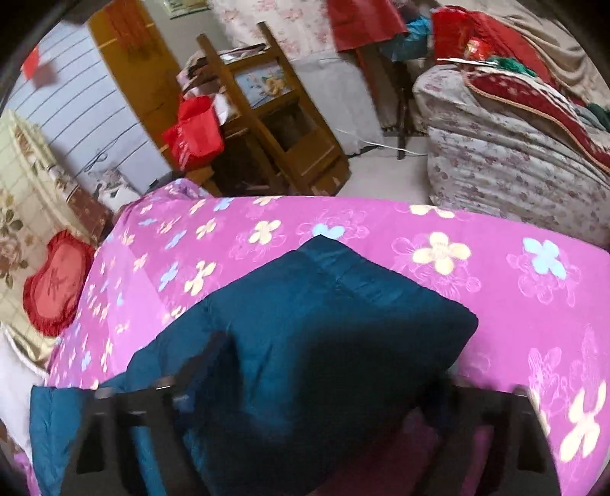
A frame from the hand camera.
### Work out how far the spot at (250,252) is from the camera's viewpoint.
I'd estimate 22.6 cm.

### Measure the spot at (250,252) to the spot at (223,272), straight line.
Approximately 3.4 cm.

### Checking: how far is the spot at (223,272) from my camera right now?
Somewhere near 22.3 cm.

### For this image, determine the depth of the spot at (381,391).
Close to 9.0 cm.

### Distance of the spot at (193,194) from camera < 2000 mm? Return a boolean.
true

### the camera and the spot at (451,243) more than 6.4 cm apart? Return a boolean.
true

